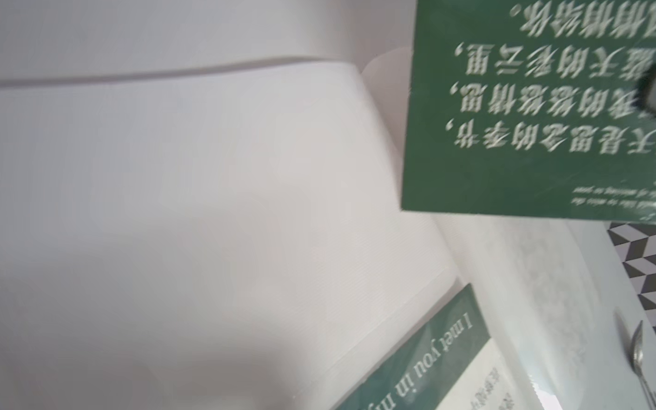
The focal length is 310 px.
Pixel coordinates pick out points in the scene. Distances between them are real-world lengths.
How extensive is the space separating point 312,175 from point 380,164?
0.056 metres

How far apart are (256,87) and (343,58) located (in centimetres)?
8.2

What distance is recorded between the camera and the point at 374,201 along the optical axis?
18.5 cm

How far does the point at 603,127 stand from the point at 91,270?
235mm

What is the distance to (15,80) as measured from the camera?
0.107 m

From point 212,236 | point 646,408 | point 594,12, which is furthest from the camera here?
point 646,408

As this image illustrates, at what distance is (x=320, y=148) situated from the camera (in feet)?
0.567

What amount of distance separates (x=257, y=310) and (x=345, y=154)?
0.324ft

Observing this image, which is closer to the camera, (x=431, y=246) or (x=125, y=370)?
(x=125, y=370)

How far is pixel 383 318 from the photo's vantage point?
156 mm

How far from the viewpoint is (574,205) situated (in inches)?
7.04

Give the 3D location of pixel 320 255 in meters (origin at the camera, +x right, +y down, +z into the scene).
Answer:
(-0.004, 0.023, 0.146)

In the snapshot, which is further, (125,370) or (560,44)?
(560,44)

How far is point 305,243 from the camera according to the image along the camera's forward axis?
0.143m

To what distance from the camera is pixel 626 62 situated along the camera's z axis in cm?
15.8

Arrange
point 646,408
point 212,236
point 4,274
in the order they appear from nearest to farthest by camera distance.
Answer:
point 4,274 → point 212,236 → point 646,408

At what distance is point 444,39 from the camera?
0.169m

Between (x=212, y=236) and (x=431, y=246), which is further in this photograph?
(x=431, y=246)

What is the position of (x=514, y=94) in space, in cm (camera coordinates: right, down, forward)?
(9.7, -5.3, 17.1)

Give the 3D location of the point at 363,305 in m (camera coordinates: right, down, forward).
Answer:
(0.018, 0.047, 0.152)

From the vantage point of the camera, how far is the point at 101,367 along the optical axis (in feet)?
0.298

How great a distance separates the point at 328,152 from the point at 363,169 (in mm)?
25

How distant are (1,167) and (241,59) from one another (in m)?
0.109
